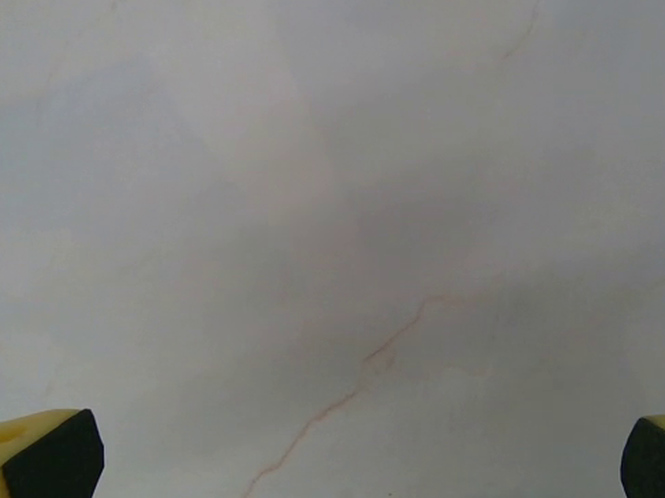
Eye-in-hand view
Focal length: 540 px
Estimate how far point 7,163 lies from point 214,253 in the physical scene. Looks like 5.5 inches.
How far from the camera would you say point 427,171 is? Estimated at 8.6 inches.
How far into the scene is point 218,431, counting from the camera? Point 218,431 sits about 7.5 inches away.
how far away is point 519,441 from the camera in this shot I'd estimate 6.5 inches.
How far from the camera would you say point 214,253 is? The depth is 8.9 inches.
Which of these two is further from the camera: point 7,163, point 212,246? Point 7,163 is deeper.
camera to point 322,417 distance pls About 7.2 inches from the camera.
How far apart, point to point, are point 212,246 and point 218,431? They're about 3.0 inches apart.
